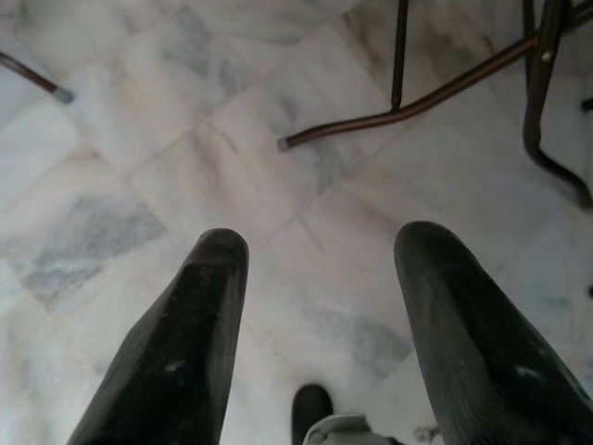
depth reading for the point at (357, 336) = 64.6cm
nearer the camera, the point at (130, 64) or the point at (444, 257) = The point at (444, 257)
the point at (58, 391) distance to camera = 61.3cm
camera depth of the point at (297, 311) = 65.5cm
the point at (411, 114) depth from viewpoint = 60.0cm
